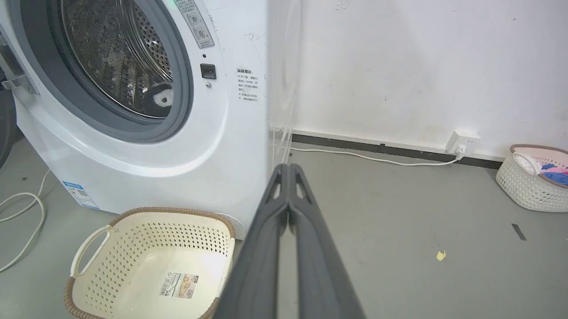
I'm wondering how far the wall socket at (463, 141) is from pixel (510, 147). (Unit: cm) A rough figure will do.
That's roughly 21 centimeters.
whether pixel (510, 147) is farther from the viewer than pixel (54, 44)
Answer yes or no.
yes
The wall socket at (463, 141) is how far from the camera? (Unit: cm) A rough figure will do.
About 86 centimeters.
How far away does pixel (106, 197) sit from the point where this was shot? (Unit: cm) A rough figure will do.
Close to 61 centimeters.
